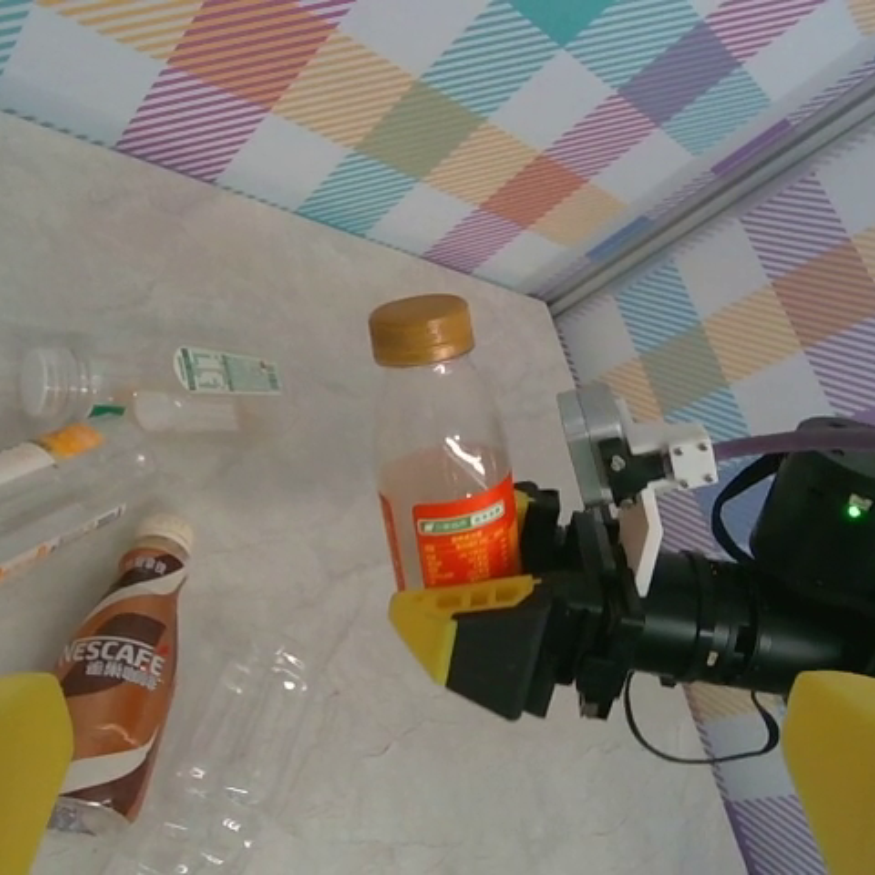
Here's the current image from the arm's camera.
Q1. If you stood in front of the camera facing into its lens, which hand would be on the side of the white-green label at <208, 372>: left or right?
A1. right

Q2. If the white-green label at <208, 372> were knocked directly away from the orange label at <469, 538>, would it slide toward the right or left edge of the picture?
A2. left

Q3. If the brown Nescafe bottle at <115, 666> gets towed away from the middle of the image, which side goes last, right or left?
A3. right

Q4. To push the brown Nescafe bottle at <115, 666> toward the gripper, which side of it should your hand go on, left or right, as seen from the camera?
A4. left

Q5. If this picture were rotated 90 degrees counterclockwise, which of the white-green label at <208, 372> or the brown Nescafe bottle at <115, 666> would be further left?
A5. the white-green label

